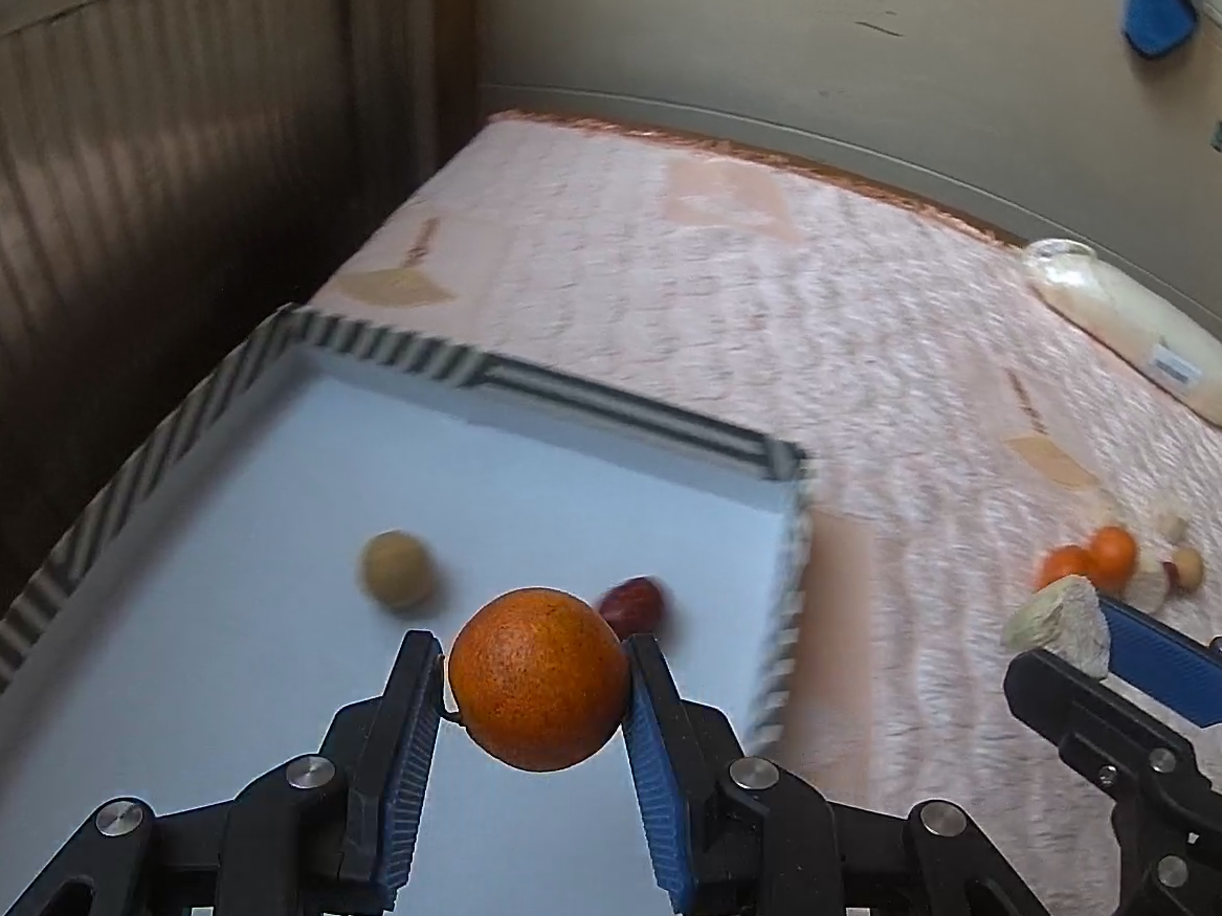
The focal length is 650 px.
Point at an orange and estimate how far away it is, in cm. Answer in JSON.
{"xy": [538, 694], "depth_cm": 9.8}
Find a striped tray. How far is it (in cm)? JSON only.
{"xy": [44, 593], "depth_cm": 17.1}
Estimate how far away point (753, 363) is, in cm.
30.9
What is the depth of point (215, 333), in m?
0.424
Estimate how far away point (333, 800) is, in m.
0.076
